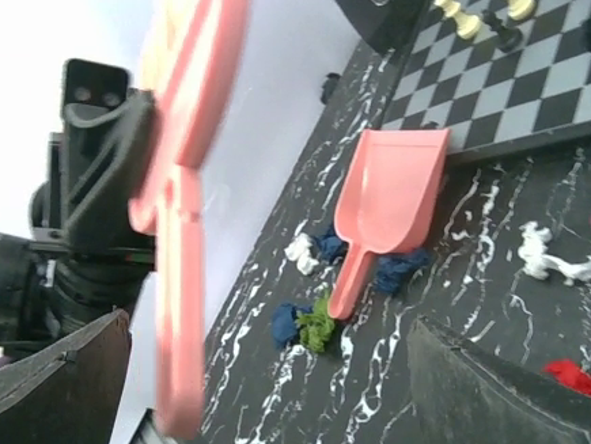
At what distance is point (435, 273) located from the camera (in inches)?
18.96

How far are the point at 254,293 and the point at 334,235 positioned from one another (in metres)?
0.18

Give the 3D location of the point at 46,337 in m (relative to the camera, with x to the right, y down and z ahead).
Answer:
(-0.161, 0.074, 0.331)

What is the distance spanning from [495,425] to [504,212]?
1.292 feet

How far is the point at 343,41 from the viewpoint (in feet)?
3.12

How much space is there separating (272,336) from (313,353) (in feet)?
0.31

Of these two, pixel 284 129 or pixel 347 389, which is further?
pixel 284 129

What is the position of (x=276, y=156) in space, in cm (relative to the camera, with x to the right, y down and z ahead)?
(-3.3, -10.7, 89.5)

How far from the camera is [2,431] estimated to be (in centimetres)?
7.4

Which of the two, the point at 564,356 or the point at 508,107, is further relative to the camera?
the point at 508,107

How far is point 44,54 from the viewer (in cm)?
72.4

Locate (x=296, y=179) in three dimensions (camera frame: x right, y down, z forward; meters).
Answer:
(0.001, -0.063, 0.820)

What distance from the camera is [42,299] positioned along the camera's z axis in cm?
32.4

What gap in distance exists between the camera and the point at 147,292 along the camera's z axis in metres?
0.80

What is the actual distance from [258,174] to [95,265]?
62.6 centimetres

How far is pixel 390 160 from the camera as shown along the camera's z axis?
56.1 cm

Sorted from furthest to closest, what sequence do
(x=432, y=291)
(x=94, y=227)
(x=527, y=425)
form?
(x=432, y=291), (x=94, y=227), (x=527, y=425)

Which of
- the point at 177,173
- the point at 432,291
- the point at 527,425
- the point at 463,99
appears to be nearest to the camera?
the point at 527,425

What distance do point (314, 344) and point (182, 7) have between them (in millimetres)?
407

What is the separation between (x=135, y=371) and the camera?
0.79m

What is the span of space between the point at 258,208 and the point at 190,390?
0.74m

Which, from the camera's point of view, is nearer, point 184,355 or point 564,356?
point 184,355

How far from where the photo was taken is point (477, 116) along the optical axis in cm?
51.6
